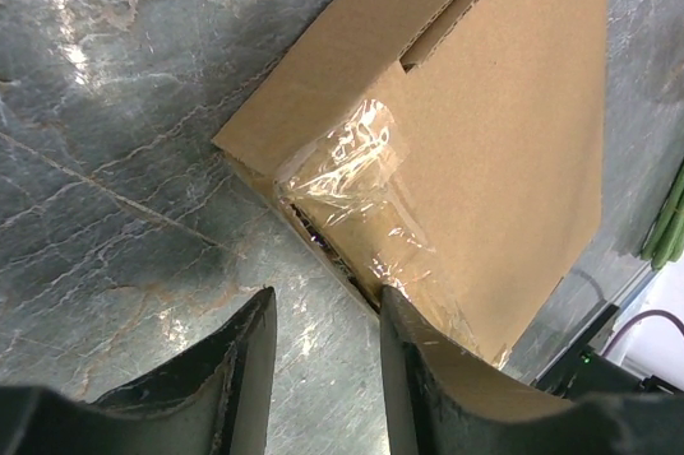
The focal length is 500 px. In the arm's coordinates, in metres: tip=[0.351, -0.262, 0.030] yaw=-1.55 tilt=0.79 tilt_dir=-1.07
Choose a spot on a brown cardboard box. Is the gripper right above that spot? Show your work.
Brown cardboard box: pixel (468, 28)
Where the gripper would land: (280, 267)
Error right in the image ~ 0.034 m
Error up in the image ~ 0.073 m
Image right, in the arm's axes = (cos(yaw), sin(yaw)) = (cos(-1.55), sin(-1.55)) = (0.021, -1.000)
Image up, in the arm's axes = (-sin(yaw), cos(yaw)) = (1.000, 0.021)
Move = error right * image right + error up * image up = 0.034 * (0.021, -1.000) + 0.073 * (1.000, 0.021) = (0.074, -0.032) m
Target = tip + move = (0.351, -0.262) + (0.074, -0.032) = (0.425, -0.294) m
Distance to move = sqrt(0.074**2 + (-0.032)**2) = 0.081 m
Lined up (within 0.02 m)? 0.081 >= 0.02, so no
